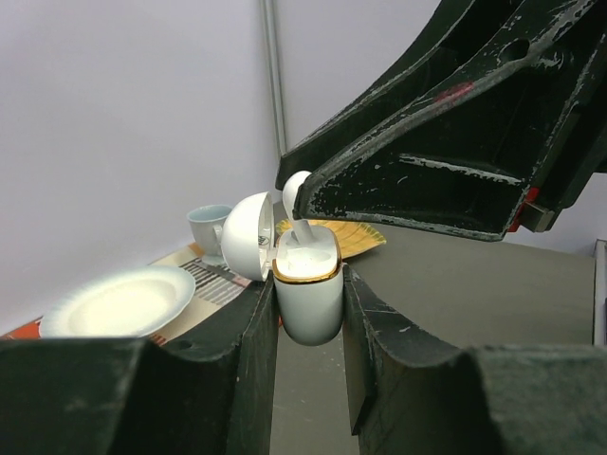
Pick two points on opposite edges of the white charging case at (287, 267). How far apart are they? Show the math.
Physical span ~ 5.9 cm
Endpoints: (257, 195), (320, 343)
Apparent span = sqrt((320 - 257)**2 + (343 - 195)**2) = 161 px
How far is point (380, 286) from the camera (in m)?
0.594
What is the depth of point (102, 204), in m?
0.663
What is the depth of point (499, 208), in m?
0.137
